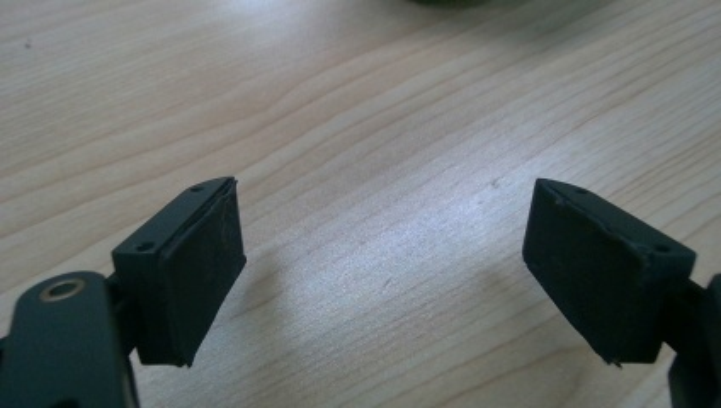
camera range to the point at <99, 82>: 0.150 meters.
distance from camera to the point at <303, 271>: 0.112 meters.
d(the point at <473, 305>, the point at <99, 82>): 0.166 meters.
